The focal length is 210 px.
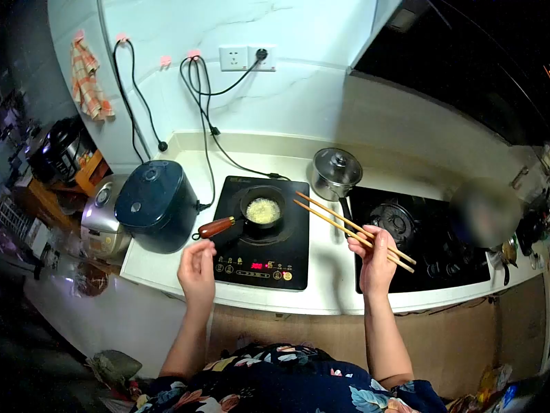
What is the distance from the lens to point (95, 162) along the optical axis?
59.6cm

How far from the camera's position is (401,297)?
18.89 inches

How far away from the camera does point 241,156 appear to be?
78.1cm

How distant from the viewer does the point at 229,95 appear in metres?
0.618

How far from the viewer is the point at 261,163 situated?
764 millimetres

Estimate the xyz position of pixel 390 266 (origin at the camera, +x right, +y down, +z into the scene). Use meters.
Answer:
(0.201, 0.104, 0.318)

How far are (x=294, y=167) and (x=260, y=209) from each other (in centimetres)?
24.9

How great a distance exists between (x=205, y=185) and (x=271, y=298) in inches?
17.32

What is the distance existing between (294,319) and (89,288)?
4.488 feet

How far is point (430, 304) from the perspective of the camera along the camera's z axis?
1.510ft

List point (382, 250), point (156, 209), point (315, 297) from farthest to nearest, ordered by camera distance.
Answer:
point (315, 297) > point (156, 209) > point (382, 250)

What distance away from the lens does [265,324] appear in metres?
1.110

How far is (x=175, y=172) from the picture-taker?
1.730 feet

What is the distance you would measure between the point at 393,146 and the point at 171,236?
2.672ft

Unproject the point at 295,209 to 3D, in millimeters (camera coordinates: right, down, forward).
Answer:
(59, 8, 616)

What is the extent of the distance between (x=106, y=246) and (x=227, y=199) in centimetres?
44.0

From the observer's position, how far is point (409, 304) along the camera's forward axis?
468 millimetres

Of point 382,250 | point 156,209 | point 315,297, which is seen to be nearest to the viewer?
point 382,250

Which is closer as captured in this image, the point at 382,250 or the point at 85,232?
the point at 382,250

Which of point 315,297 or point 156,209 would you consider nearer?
point 156,209

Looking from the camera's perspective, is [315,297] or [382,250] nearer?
[382,250]

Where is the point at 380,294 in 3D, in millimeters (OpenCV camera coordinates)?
(186, 153, 315)

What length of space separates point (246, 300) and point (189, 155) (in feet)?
1.944
